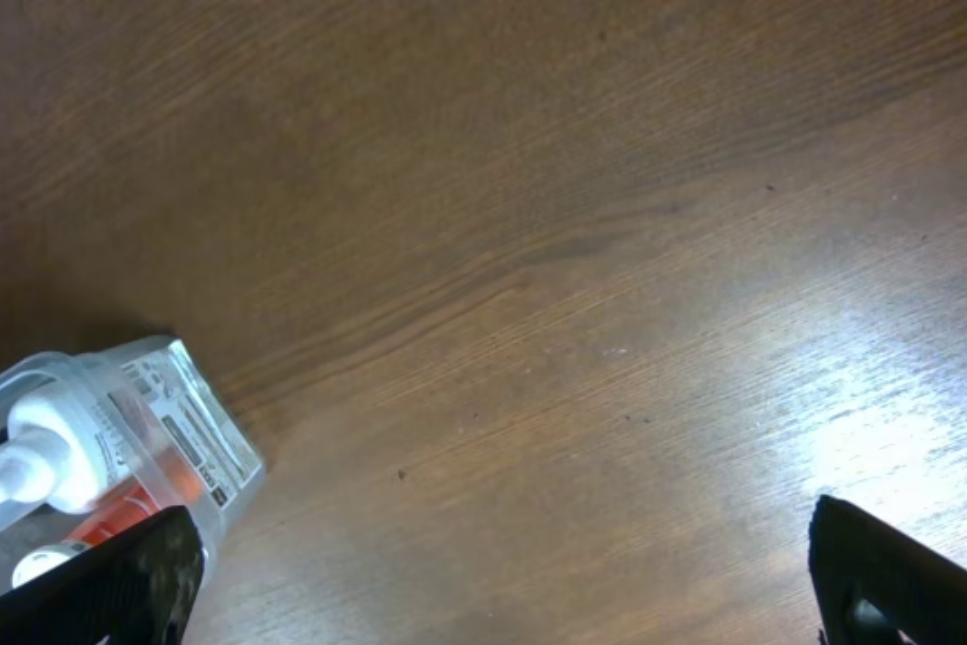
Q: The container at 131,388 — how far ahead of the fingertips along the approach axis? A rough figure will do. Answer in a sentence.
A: Along where the gripper points, the separation between its tips and the container at 131,388 is 7 inches.
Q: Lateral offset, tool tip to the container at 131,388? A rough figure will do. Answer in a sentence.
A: Relative to the jaws, the side-to-side position of the container at 131,388 is 7 inches left.
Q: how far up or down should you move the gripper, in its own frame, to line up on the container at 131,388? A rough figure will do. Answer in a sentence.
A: The gripper's vertical error to the container at 131,388, expressed in its own frame, is 3 inches down.
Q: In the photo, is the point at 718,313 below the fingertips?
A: No.
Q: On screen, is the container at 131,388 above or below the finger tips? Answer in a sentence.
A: In the camera image, the container at 131,388 is above the finger tips.
